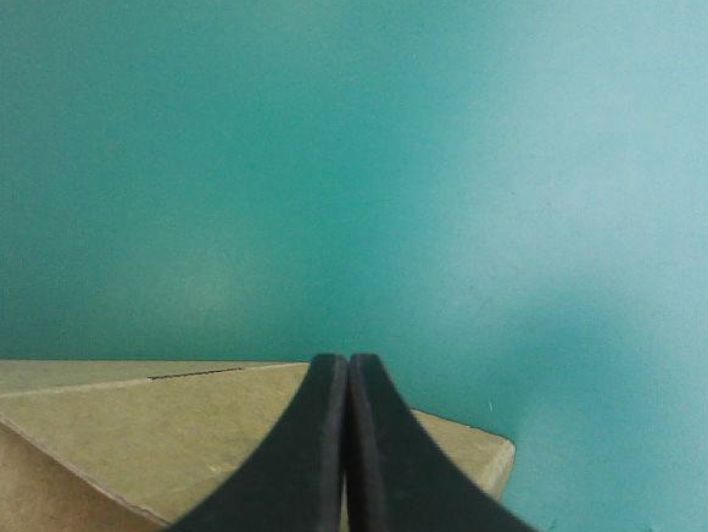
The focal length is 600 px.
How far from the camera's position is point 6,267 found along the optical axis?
377 millimetres

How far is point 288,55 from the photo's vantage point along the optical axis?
32.1 cm

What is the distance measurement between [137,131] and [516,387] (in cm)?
25.4

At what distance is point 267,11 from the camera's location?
1.073 ft

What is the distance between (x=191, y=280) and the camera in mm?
332

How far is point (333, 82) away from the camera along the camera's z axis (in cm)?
31.1

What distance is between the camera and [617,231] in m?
0.26

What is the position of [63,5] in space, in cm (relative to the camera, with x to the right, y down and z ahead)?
(-18.6, -16.7, 37.8)

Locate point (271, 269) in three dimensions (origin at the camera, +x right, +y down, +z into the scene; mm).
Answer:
(-44, 2, 316)

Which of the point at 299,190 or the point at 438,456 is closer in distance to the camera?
the point at 438,456

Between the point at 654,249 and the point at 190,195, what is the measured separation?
0.767 feet

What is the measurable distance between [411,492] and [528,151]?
0.23 m

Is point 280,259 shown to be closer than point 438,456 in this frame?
No

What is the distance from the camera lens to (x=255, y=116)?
326 millimetres

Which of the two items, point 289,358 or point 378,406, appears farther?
point 289,358

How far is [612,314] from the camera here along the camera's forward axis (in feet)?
0.84

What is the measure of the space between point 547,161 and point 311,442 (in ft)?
0.71

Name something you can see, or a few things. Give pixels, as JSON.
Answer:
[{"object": "brown wall", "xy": [134, 437]}]
